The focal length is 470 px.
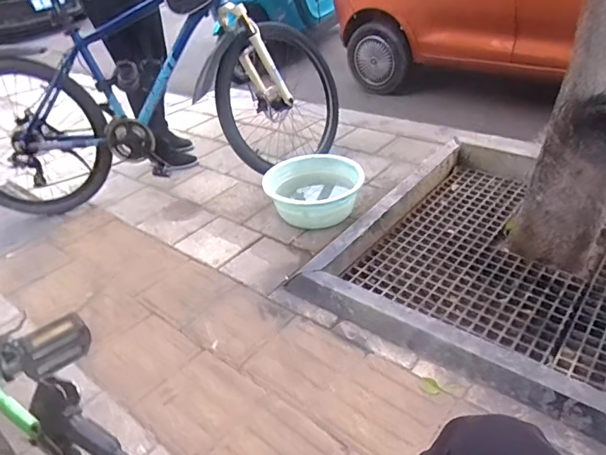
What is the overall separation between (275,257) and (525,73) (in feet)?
5.964

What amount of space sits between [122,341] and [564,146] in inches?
53.76

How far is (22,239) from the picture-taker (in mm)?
1863

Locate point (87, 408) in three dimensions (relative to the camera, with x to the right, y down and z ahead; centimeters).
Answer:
(-54.2, 45.3, 118.0)

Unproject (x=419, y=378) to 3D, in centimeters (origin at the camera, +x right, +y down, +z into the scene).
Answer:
(29.1, 37.6, 117.2)

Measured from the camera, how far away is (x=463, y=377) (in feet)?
3.797

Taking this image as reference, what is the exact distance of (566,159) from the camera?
1.316 metres

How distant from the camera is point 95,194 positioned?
205.8 cm

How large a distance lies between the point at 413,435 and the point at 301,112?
1404 millimetres

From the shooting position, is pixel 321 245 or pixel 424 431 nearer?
pixel 424 431

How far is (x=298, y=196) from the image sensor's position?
88.96 inches

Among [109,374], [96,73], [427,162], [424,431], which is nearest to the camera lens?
[424,431]

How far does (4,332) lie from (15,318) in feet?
0.302

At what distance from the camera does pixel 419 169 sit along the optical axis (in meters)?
1.938

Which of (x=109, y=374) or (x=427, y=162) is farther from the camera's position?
(x=427, y=162)

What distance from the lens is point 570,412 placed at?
1028 mm

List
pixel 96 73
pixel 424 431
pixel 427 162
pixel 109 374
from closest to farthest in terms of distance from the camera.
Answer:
pixel 424 431 → pixel 109 374 → pixel 96 73 → pixel 427 162

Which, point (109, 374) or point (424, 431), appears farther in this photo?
point (109, 374)

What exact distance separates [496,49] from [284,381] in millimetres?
2227

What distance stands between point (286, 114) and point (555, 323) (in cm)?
123.6

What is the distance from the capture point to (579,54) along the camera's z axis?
116.6 centimetres

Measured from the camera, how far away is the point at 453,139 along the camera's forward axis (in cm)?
203.4

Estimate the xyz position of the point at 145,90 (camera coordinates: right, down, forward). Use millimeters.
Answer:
(-613, -533, 1826)
